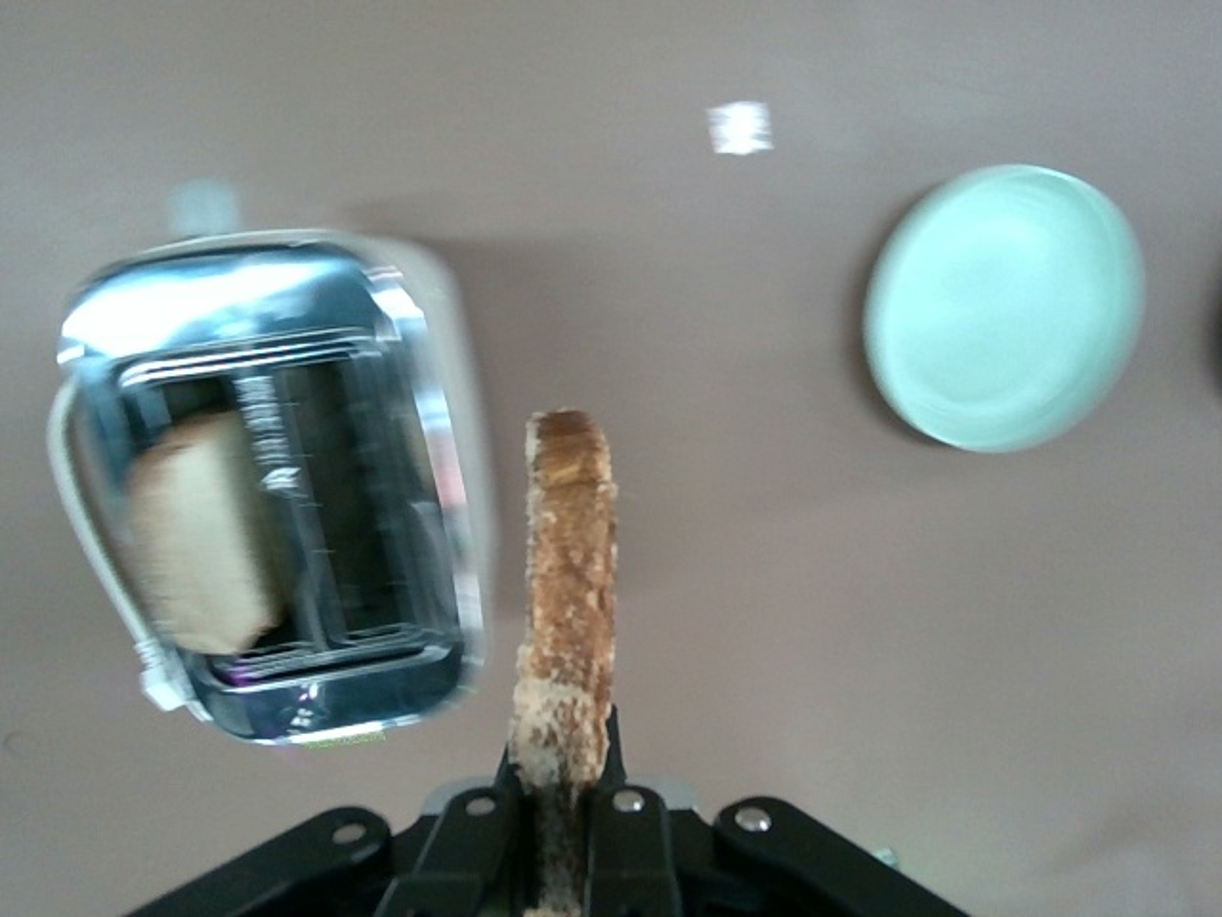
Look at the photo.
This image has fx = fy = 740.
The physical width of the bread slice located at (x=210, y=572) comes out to 60 millimeters.
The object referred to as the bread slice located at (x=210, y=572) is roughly 103 millimeters long.
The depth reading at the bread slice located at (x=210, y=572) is 319 millimeters.
